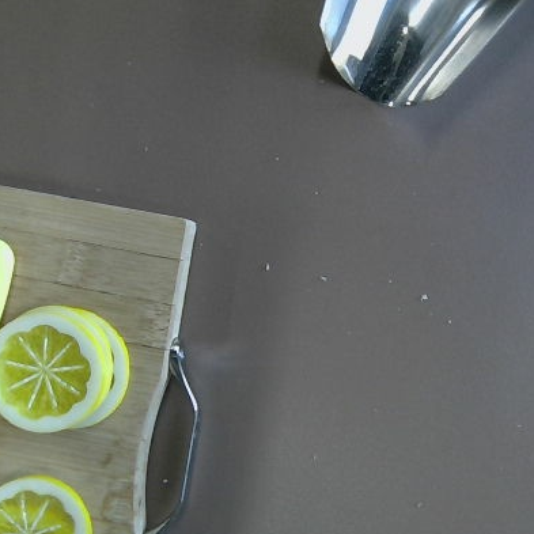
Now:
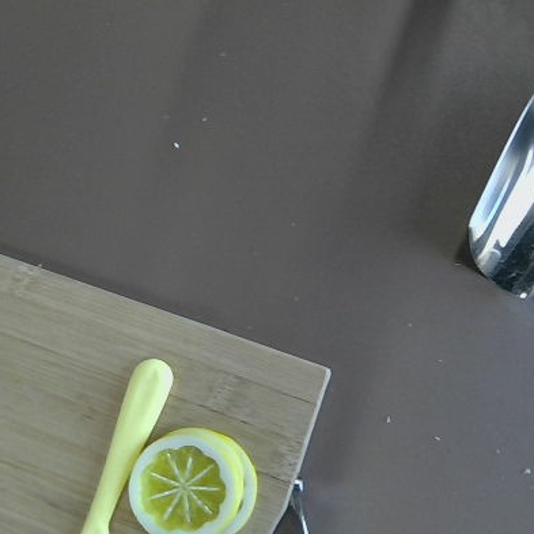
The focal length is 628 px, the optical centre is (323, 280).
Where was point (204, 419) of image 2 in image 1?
[59, 296]
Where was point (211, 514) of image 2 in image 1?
[79, 394]
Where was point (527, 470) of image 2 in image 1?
[424, 297]
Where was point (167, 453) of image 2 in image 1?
[19, 337]
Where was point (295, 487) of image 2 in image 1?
[172, 352]
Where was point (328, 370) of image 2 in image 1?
[188, 221]
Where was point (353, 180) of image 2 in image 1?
[189, 0]
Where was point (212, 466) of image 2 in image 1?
[71, 344]
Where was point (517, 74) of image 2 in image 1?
out of view
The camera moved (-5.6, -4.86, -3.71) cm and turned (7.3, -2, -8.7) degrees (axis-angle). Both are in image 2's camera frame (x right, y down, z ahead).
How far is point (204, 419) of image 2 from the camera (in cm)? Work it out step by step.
In image 1: (59, 296)
Lens distortion: small
Corrected for the turn = (59, 296) rotated by (-7.3, 2, 8.7) degrees = (77, 337)
Shift in x = 77 − 204 = -127 px
Pixels from centre = 77 − 323 = -246 px
Depth = (focal length × move right − pixels from centre × move ahead) ÷ shift = (628 × (-5.6) − (-246) × (-3.71)) ÷ (-127) = (-3516.8 − 912.66) ÷ (-127) = -4429.46 ÷ (-127) = 34.9 cm
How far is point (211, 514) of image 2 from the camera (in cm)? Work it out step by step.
In image 1: (79, 394)
Lens distortion: small
Corrected for the turn = (79, 394) rotated by (-7.3, 2, 8.7) degrees = (77, 439)
Shift in x = 77 − 211 = -134 px
Pixels from centre = 77 − 323 = -246 px
Depth = (focal length × move right − pixels from centre × move ahead) ÷ shift = (628 × (-5.6) − (-246) × (-3.71)) ÷ (-134) = (-3516.8 − 912.66) ÷ (-134) = -4429.46 ÷ (-134) = 33.1 cm
